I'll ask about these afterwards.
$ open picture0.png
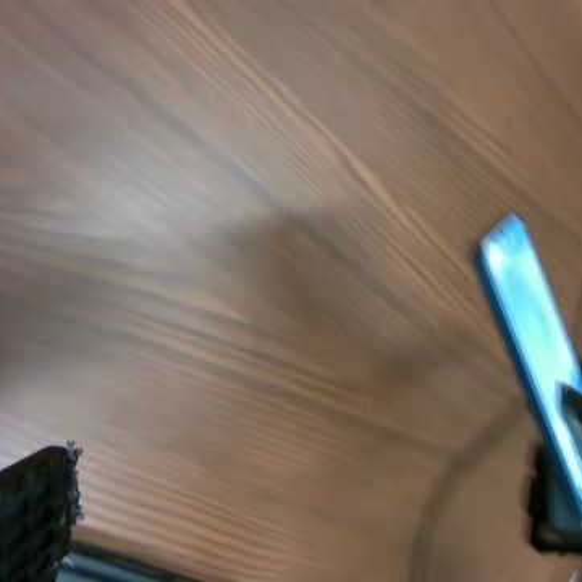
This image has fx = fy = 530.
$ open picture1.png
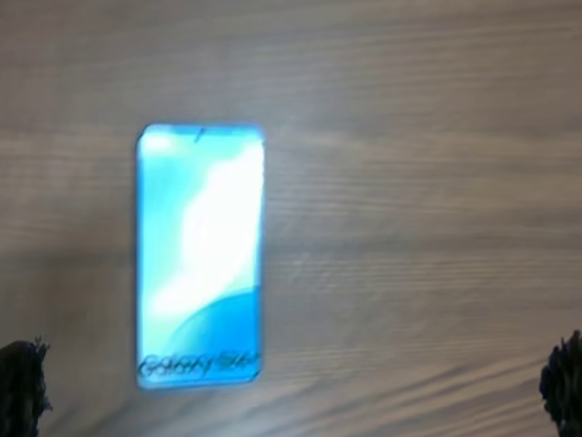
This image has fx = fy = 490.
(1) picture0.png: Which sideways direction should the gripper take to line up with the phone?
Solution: Right.
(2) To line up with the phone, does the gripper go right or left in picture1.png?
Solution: Left.
